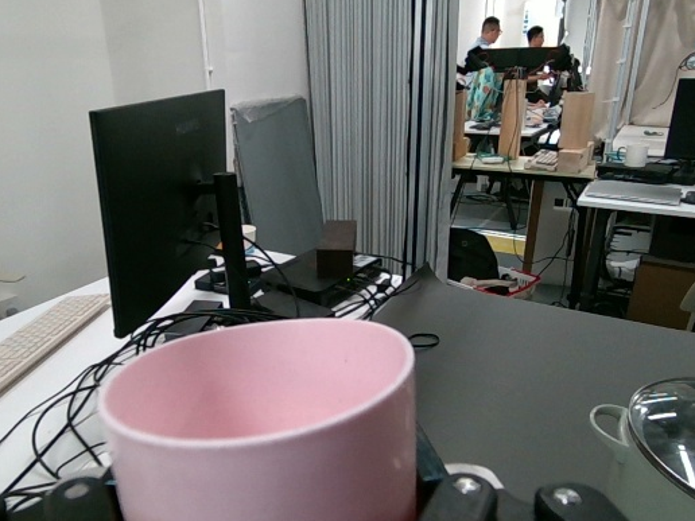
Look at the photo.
**Based on this photo, what's the distance between the cup at pixel 268,439 and the point at 311,74 in feet?**
9 ft

**Based on this photo, what's the distance between the point at 671,299 and the point at 271,439 in feet?**
10 ft

**Based on this photo, what's the distance between the point at 682,256 and the point at 494,313 in feet?**
7 ft

**Based on this photo, what's the distance between the point at 14,282 and the point at 342,113 in feet?**
5 ft

**What's the distance from my viewpoint to the point at 342,113 in feet?**
8 ft

**Between the cup at pixel 268,439 and the point at 494,313, which is further from where the shot was taken?**
The point at 494,313

